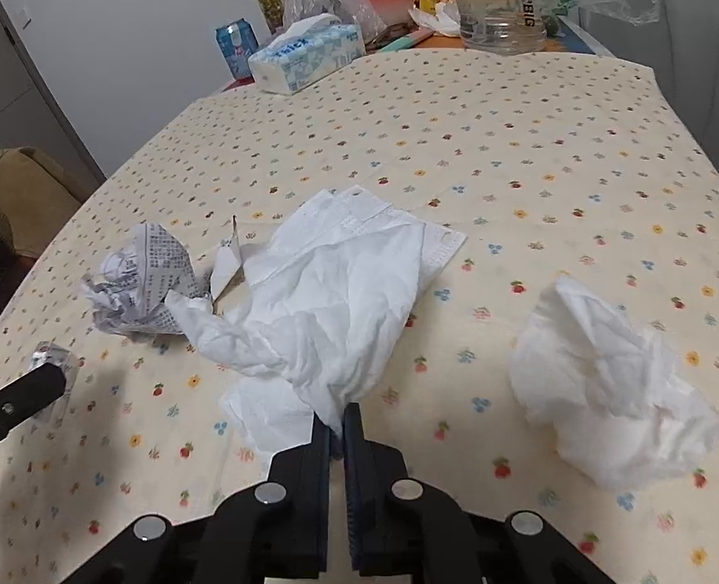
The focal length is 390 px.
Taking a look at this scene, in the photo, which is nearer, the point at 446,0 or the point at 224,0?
the point at 446,0

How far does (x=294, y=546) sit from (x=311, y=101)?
17.74 inches

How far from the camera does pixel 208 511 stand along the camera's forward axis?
141 millimetres

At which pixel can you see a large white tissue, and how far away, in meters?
(338,293), 0.152 meters

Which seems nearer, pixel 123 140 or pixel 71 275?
pixel 71 275

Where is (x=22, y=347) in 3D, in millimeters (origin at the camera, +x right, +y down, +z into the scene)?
(-313, 46, 261)

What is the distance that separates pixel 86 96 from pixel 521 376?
178.4 centimetres

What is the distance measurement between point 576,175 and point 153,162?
47.8 centimetres

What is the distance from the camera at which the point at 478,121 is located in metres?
0.297

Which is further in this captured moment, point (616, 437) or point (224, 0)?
point (224, 0)

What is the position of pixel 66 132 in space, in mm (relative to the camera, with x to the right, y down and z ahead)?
(-1323, -767, 1313)

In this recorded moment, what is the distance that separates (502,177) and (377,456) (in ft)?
0.692

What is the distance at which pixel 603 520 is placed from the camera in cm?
10.4

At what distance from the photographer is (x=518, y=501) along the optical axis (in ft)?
0.390

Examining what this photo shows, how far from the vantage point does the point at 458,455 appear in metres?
0.137

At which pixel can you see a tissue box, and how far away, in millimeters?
[305, 53], 429 millimeters

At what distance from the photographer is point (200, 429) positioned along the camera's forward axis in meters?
0.170

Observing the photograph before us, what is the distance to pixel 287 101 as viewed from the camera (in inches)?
17.26

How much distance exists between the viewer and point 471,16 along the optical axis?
1.318 ft
